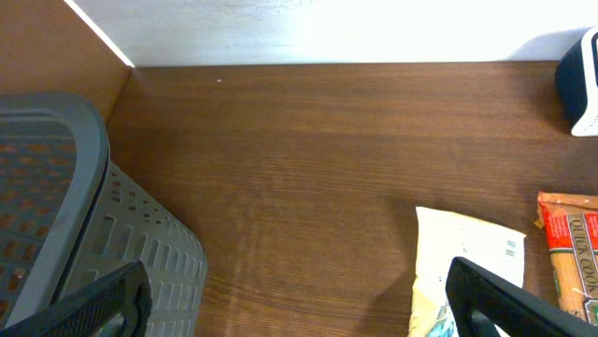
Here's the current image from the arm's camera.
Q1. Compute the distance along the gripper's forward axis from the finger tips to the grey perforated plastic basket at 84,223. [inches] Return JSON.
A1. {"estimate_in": 3}

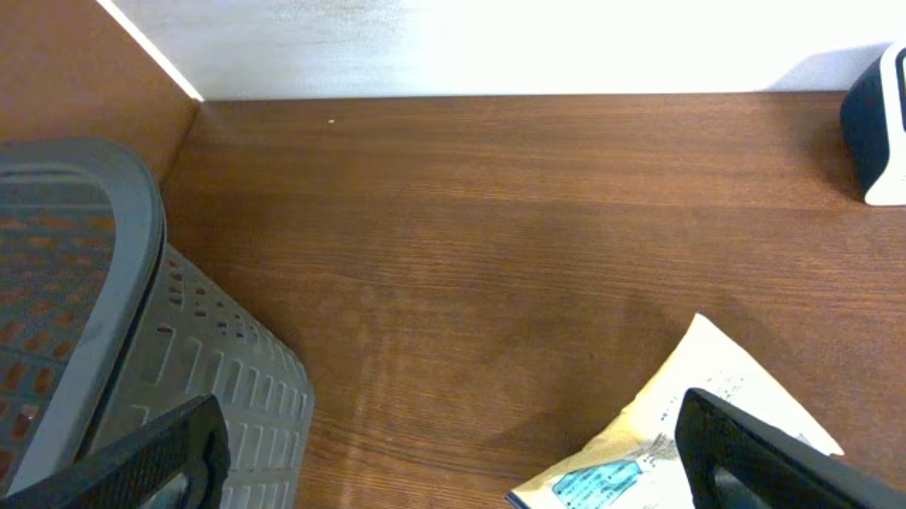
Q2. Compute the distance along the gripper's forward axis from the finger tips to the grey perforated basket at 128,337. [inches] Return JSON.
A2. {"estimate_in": 3}

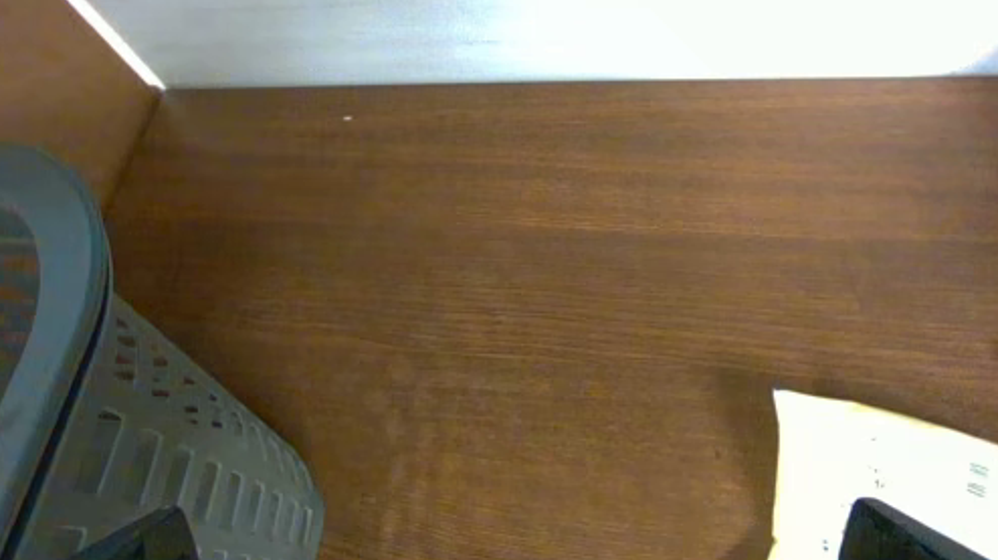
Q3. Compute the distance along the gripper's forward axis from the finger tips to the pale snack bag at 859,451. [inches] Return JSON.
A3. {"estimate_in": 8}

